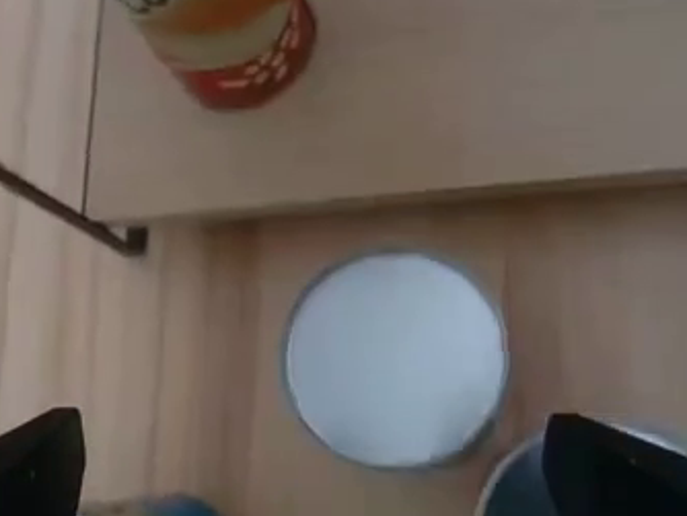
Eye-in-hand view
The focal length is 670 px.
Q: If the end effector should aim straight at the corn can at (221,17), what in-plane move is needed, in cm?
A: left by 2.7 centimeters / up by 7.9 centimeters
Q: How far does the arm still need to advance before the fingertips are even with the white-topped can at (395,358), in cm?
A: 8.4 centimeters
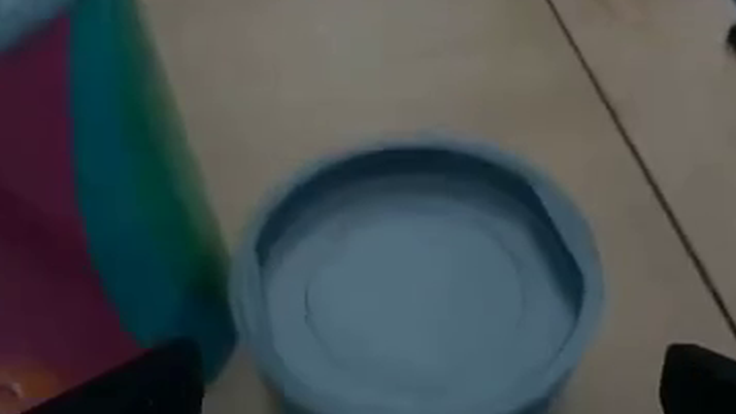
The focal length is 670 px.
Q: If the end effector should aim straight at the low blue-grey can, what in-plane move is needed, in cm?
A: left by 0.5 centimeters / up by 0.7 centimeters
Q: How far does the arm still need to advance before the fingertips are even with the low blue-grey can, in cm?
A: 1.4 centimeters
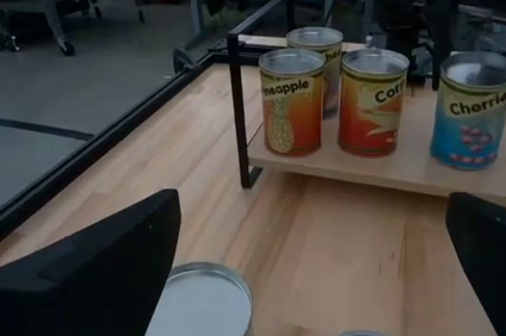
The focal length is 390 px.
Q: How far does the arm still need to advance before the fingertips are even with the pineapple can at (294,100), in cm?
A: 28.3 centimeters
